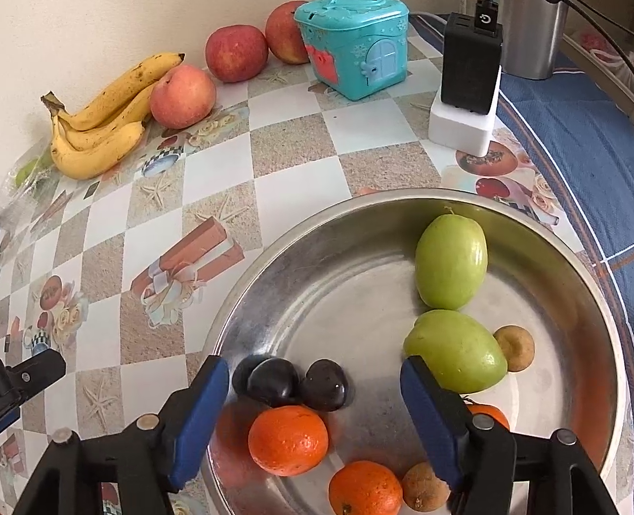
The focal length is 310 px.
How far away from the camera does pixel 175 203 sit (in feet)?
0.797

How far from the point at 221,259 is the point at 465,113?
203 millimetres

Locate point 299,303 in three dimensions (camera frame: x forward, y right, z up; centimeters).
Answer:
(17.6, -1.0, -2.6)

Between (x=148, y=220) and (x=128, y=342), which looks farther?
(x=148, y=220)

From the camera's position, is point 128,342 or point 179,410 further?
point 128,342

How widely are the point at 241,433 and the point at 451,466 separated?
0.122m

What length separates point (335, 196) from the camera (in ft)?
0.688

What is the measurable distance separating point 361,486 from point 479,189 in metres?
0.195

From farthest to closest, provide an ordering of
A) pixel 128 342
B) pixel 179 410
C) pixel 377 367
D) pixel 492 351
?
1. pixel 128 342
2. pixel 377 367
3. pixel 492 351
4. pixel 179 410

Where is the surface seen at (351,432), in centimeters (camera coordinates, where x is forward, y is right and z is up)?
(14.6, 1.9, -9.3)

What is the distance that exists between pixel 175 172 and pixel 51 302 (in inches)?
7.83

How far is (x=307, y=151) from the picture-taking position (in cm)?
23.3

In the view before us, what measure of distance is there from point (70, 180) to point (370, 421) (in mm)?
471

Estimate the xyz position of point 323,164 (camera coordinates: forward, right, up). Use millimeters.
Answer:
(224, 5, 69)

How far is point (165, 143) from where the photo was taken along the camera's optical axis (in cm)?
28.9

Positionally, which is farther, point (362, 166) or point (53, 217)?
point (53, 217)

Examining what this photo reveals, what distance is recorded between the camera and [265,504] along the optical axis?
124 mm

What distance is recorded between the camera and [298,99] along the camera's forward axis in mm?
267

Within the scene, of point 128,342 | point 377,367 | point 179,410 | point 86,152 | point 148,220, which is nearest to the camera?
point 179,410

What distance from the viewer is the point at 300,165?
0.228 m

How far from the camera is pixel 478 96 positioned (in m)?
0.170

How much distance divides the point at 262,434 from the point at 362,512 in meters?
0.060

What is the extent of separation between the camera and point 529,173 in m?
0.190
